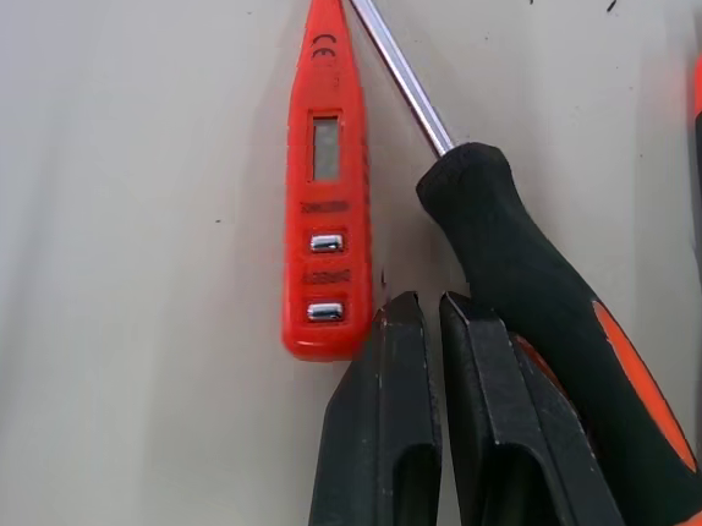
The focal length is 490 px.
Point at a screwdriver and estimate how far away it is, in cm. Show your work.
Location: (517, 273)
Edge pixels: (483, 303), (558, 253)
Size in the image = sqrt((558 - 483)^2 + (303 - 253)^2) = 90 px
Real size ≈ 1.7 cm
Distance from the camera = focal length * real size / size in the image = 490 * 1.7 / 90 = 9.3 cm
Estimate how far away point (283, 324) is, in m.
0.088
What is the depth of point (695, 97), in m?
0.117
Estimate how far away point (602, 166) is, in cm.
11.2
